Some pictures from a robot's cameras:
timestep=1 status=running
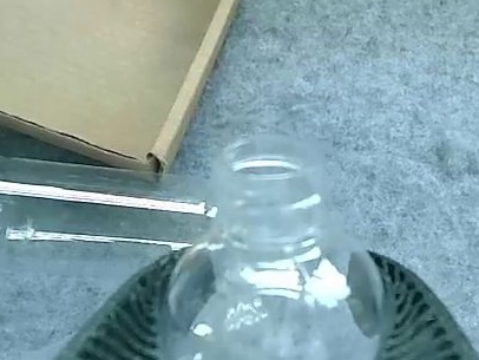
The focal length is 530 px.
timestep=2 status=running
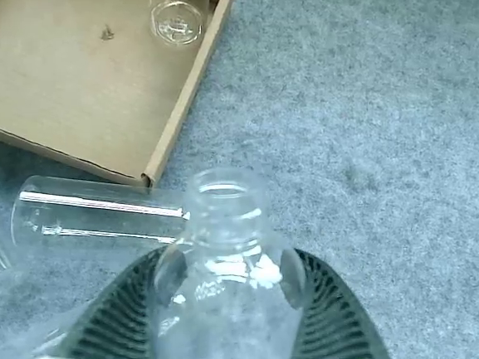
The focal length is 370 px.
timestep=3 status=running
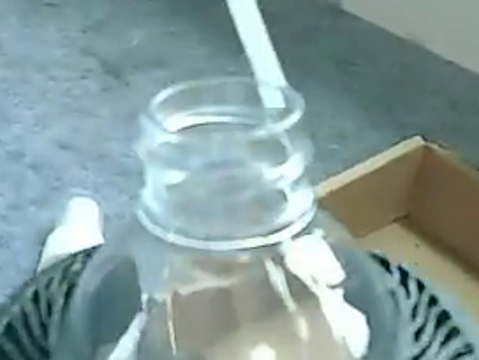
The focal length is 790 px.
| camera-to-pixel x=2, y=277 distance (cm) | 29.2 |
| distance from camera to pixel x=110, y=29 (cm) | 44.0 |
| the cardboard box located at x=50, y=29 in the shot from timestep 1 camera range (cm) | 24.6 |
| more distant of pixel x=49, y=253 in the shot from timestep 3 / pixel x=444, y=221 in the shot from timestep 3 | pixel x=444, y=221 in the shot from timestep 3 |
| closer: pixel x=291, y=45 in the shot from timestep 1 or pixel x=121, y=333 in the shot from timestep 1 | pixel x=121, y=333 in the shot from timestep 1 |
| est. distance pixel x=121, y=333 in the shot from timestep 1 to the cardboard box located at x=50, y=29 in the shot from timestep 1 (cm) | 18.7 |
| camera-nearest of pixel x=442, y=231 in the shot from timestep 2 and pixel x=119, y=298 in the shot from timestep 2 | pixel x=119, y=298 in the shot from timestep 2 |
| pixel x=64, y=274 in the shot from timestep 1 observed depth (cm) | 22.5 |
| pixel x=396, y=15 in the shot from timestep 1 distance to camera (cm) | 26.6 |
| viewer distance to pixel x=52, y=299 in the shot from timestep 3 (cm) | 10.6 |
